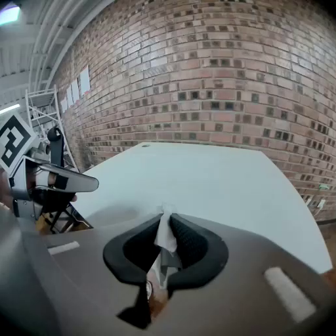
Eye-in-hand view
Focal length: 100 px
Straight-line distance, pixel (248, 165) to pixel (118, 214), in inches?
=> 18.1 in
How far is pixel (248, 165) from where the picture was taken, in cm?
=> 32.8 cm
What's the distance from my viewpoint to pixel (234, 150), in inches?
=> 18.6 in
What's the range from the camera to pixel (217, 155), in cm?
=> 42.4 cm
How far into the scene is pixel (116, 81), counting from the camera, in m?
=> 0.570 m
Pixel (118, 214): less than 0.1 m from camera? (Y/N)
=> N
